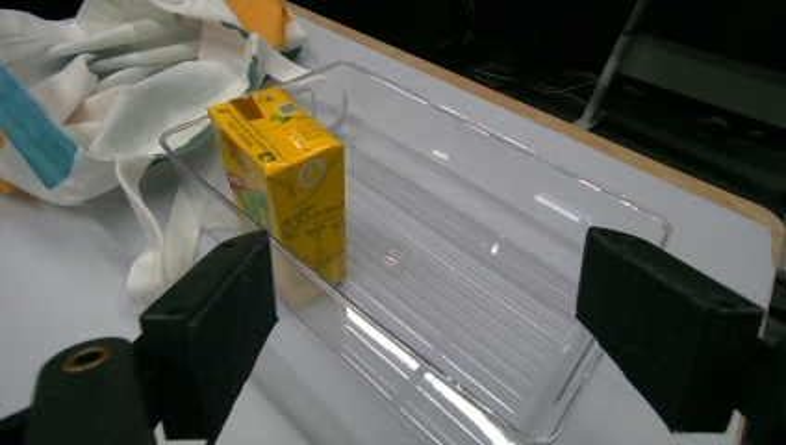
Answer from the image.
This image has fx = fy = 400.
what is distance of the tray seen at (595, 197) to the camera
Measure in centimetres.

25.7 cm from the camera.

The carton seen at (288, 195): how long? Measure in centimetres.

8.7 cm end to end.

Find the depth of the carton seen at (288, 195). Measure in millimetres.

I'd say 185 mm.

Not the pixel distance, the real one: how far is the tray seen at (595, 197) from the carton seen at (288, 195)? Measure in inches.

Just about 7.6 in.

